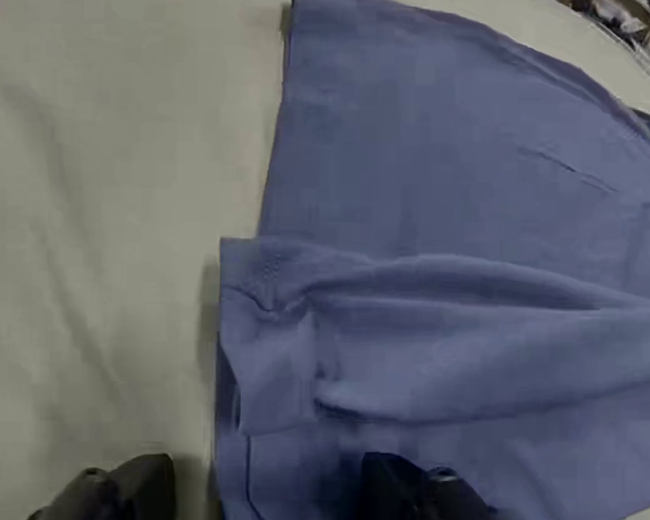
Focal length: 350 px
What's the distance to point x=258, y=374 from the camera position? 12.9 centimeters
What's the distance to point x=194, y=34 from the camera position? 19.1 centimeters
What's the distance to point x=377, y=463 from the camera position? 12.1 centimeters
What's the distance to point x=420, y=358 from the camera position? 15.1 centimeters
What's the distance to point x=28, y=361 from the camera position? 8.7 centimeters
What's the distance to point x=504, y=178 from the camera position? 21.5 centimeters
